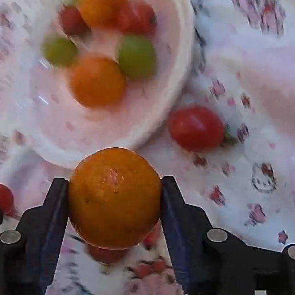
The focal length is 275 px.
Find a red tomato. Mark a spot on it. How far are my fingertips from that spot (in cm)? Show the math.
Where the fingertips would meet: pixel (115, 190), depth ~ 12.9 cm
Red tomato: pixel (195, 128), depth ~ 15.3 cm
Ahead = object depth - fingertip depth = 15.3 - 12.9 = 2.4 cm
Right of the fingertips ~ 4.6 cm
Down from the fingertips ~ -2.9 cm
Distance = sqrt(ahead**2 + right**2 + down**2) = sqrt(2.4**2 + 4.6**2 + (-2.9)**2) = 5.9 cm
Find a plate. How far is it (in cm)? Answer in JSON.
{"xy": [169, 104], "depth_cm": 16.8}
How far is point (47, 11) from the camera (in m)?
0.283
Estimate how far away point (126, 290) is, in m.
0.165
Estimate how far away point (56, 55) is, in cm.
26.0
